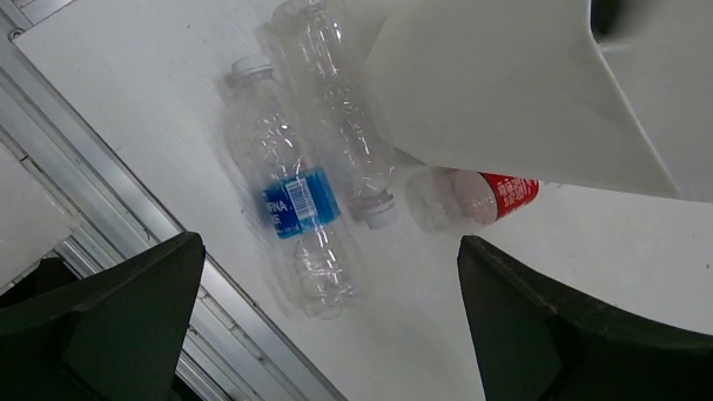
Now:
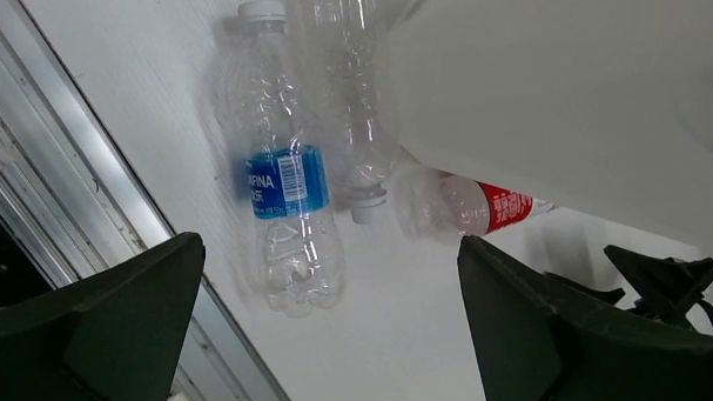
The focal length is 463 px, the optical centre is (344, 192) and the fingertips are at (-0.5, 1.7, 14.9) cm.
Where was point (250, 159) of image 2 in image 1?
[265, 189]
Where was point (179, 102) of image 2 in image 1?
[200, 154]
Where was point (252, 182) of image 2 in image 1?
[269, 209]
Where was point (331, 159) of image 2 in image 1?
[337, 176]
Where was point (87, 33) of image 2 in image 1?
[118, 113]
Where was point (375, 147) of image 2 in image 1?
[374, 159]
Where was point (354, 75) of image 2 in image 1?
[339, 102]
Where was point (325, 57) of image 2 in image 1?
[311, 91]
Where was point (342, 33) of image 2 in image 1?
[319, 69]
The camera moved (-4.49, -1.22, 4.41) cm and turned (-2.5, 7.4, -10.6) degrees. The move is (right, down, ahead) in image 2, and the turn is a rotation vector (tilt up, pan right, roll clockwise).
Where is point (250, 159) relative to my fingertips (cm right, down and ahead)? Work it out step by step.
Match in image 1: (265, 189)
Lens distortion: small
Without the rotation = (265, 189) rotated by (2.5, -7.4, 10.6) degrees = (206, 148)
Disparity in x = 206 - 250 = -44 px
Pixels from centre = 206 - 344 = -138 px
Depth = (focal length * move right - pixels from centre * move ahead) / disparity = (463 * (-4.49) - (-138) * 4.41) / (-44) = (-2078.87 - (-608.58)) / (-44) = -1470.29 / (-44) = 33.4 cm
Right of the camera = (x - centre x) * depth / focal length = (250 - 344) * 33.4 / 463 = -6.8 cm
Down from the camera = (y - centre y) * depth / focal length = (159 - 192) * 33.4 / 463 = -2.4 cm
From the fingertips = (right, down, depth) - fingertips = (-6.8, -2.4, 33.4) - (-0.5, 1.7, 14.9) = (-6.3, -4.1, 18.5) cm
Between the fingers? no
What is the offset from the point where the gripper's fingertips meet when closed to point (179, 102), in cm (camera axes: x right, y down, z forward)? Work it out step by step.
Match in image 1: (200, 154)
Lens distortion: small
Without the rotation = (200, 154) rotated by (2.5, -7.4, 10.6) degrees = (143, 98)
Disparity in x = 143 - 179 = -36 px
Pixels from centre = 143 - 344 = -201 px
Depth = (focal length * move right - pixels from centre * move ahead) / disparity = (463 * (-4.49) - (-201) * 4.41) / (-36) = (-2078.87 - (-886.41)) / (-36) = -1192.46 / (-36) = 33.1 cm
Right of the camera = (x - centre x) * depth / focal length = (179 - 344) * 33.1 / 463 = -11.8 cm
Down from the camera = (y - centre y) * depth / focal length = (102 - 192) * 33.1 / 463 = -6.4 cm
From the fingertips = (right, down, depth) - fingertips = (-11.8, -6.4, 33.1) - (-0.5, 1.7, 14.9) = (-11.3, -8.1, 18.2) cm
Between the fingers? no
